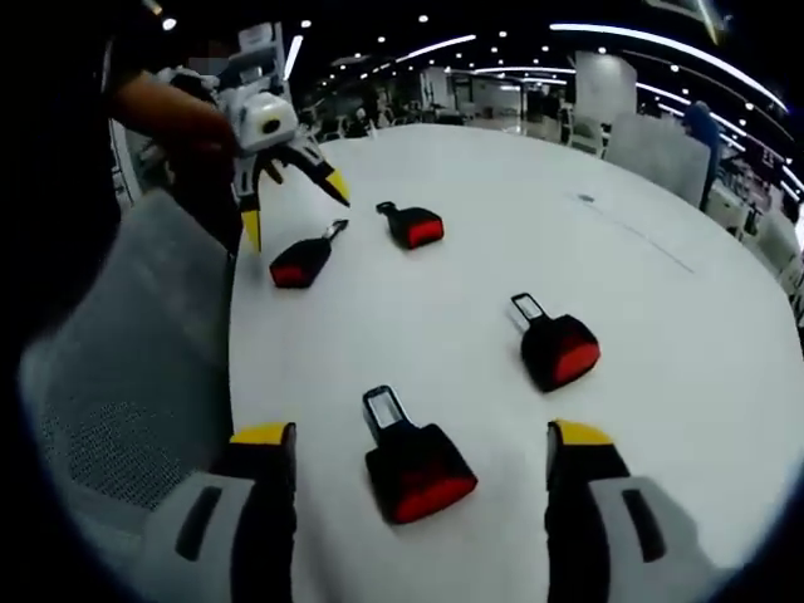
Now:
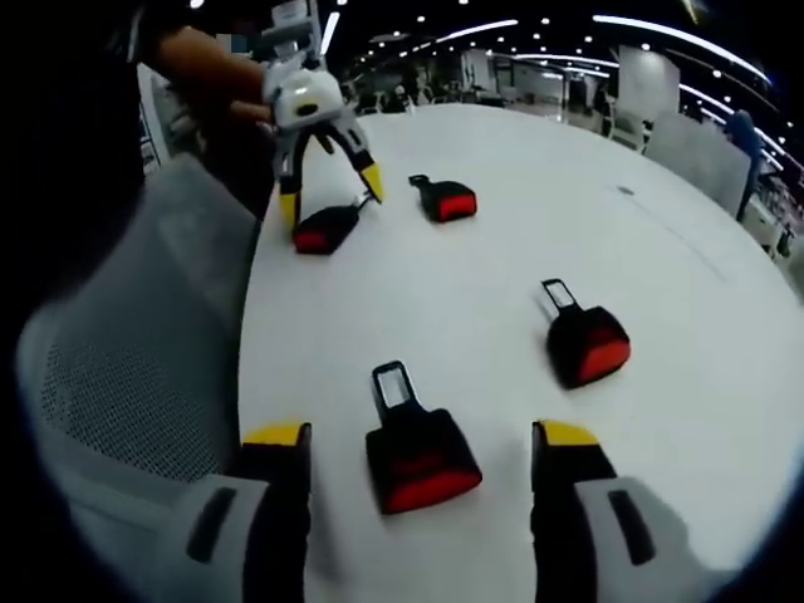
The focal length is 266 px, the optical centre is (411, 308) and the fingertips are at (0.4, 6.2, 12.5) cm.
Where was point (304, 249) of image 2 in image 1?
[282, 283]
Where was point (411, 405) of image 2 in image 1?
[403, 424]
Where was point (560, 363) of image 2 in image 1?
[534, 370]
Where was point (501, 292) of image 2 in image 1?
[473, 310]
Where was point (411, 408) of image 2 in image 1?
[403, 427]
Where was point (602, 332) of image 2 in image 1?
[572, 338]
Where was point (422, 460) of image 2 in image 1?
[421, 471]
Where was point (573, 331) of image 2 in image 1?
[544, 339]
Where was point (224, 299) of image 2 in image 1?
[205, 333]
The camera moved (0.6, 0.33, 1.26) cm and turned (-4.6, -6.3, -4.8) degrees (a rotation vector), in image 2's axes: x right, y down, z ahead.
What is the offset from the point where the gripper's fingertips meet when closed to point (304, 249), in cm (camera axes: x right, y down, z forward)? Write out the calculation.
Same point in image 1: (282, 283)
Lens distortion: too large to triangulate
Estimated depth ≈ 27.3 cm
Right of the camera ≈ -11.8 cm
Down from the camera ≈ -6.6 cm
Offset = (right, down, depth) - fingertips = (-11.8, -6.6, 27.3) - (0.4, 6.2, 12.5) = (-12.2, -12.8, 14.8) cm
Would the fingertips close on that exact spot? no
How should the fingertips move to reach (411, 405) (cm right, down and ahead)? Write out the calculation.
Same point in image 1: (403, 424)
Lens distortion: too large to triangulate
Estimated depth ≈ 14.0 cm
Right of the camera ≈ 0.0 cm
Down from the camera ≈ 5.3 cm
Offset = (right, down, depth) - fingertips = (0.0, 5.3, 14.0) - (0.4, 6.2, 12.5) = (-0.4, -0.9, 1.5) cm
Would the fingertips close on that exact spot? maybe
